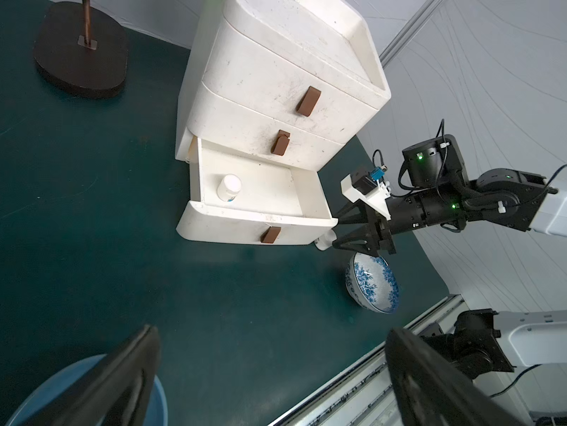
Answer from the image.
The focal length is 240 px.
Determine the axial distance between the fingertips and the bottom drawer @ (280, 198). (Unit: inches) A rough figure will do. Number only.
15
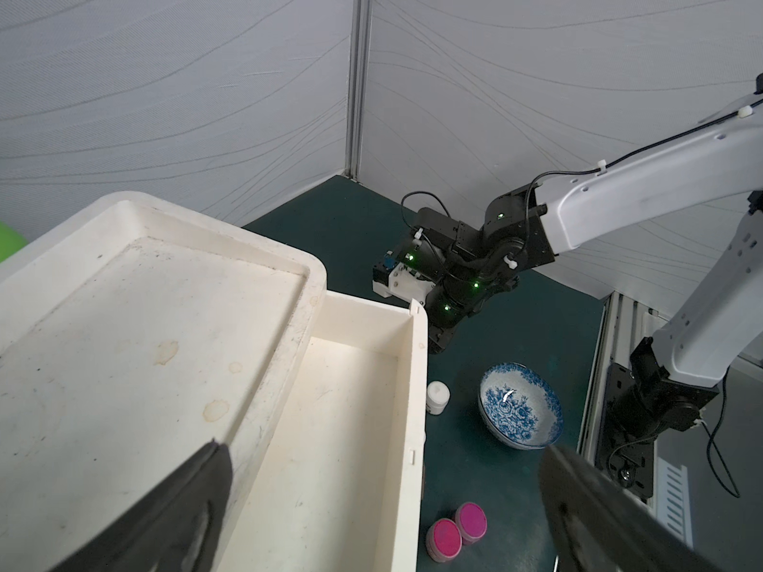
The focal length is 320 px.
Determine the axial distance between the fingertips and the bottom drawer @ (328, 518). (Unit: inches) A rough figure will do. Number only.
3
